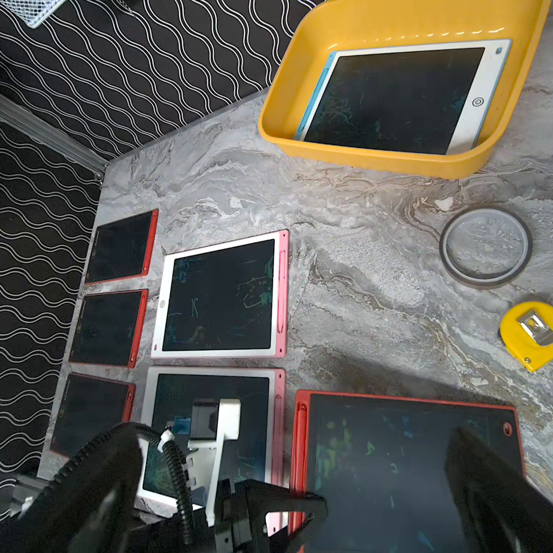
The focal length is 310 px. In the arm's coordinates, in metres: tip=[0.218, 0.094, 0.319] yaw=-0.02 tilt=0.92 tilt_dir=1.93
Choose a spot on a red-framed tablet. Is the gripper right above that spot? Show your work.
Red-framed tablet: at (384, 460)
Spot straight below the gripper: (410, 416)
Gap right in the image ~ -0.028 m
Gap up in the image ~ -0.036 m
Image right, in the arm's axes = (cos(yaw), sin(yaw)) = (cos(-0.02), sin(-0.02)) = (1.000, -0.020)
Image up, in the arm's axes = (-sin(yaw), cos(yaw)) = (0.020, 1.000)
Move = gap right * image right + gap up * image up = -0.028 * (1.000, -0.020) + (-0.036) * (0.020, 1.000) = (-0.029, -0.035) m
New position = tip + move = (0.218, 0.094) + (-0.029, -0.035) = (0.189, 0.059) m
Length of the move = sqrt((-0.029)**2 + (-0.035)**2) = 0.045 m
Lined up (within 0.02 m)? 0.045 >= 0.02, so no
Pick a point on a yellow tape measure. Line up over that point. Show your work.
Yellow tape measure: at (539, 333)
Spot straight below the gripper: (410, 416)
Gap right in the image ~ 0.125 m
Gap up in the image ~ 0.073 m
Image right, in the arm's axes = (cos(yaw), sin(yaw)) = (cos(-0.02), sin(-0.02)) = (1.000, -0.020)
Image up, in the arm's axes = (-sin(yaw), cos(yaw)) = (0.020, 1.000)
Move = gap right * image right + gap up * image up = 0.125 * (1.000, -0.020) + 0.073 * (0.020, 1.000) = (0.126, 0.070) m
New position = tip + move = (0.218, 0.094) + (0.126, 0.070) = (0.344, 0.164) m
Length of the move = sqrt(0.126**2 + 0.070**2) = 0.144 m
Lined up before moving (within 0.02 m)? 0.144 >= 0.02, so no
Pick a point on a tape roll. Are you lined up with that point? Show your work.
Tape roll: at (486, 246)
Spot straight below the gripper: (410, 416)
Gap right in the image ~ 0.100 m
Gap up in the image ~ 0.175 m
Image right, in the arm's axes = (cos(yaw), sin(yaw)) = (cos(-0.02), sin(-0.02)) = (1.000, -0.020)
Image up, in the arm's axes = (-sin(yaw), cos(yaw)) = (0.020, 1.000)
Move = gap right * image right + gap up * image up = 0.100 * (1.000, -0.020) + 0.175 * (0.020, 1.000) = (0.104, 0.173) m
New position = tip + move = (0.218, 0.094) + (0.104, 0.173) = (0.322, 0.267) m
Length of the move = sqrt(0.104**2 + 0.173**2) = 0.202 m
Lined up (within 0.02 m)? 0.202 >= 0.02, so no
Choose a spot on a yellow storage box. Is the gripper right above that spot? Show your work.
Yellow storage box: at (369, 160)
Spot straight below the gripper: (410, 416)
Gap right in the image ~ -0.018 m
Gap up in the image ~ 0.293 m
Image right, in the arm's axes = (cos(yaw), sin(yaw)) = (cos(-0.02), sin(-0.02)) = (1.000, -0.020)
Image up, in the arm's axes = (-sin(yaw), cos(yaw)) = (0.020, 1.000)
Move = gap right * image right + gap up * image up = -0.018 * (1.000, -0.020) + 0.293 * (0.020, 1.000) = (-0.012, 0.293) m
New position = tip + move = (0.218, 0.094) + (-0.012, 0.293) = (0.206, 0.387) m
Length of the move = sqrt((-0.012)**2 + 0.293**2) = 0.293 m
Lined up (within 0.02 m)? 0.293 >= 0.02, so no
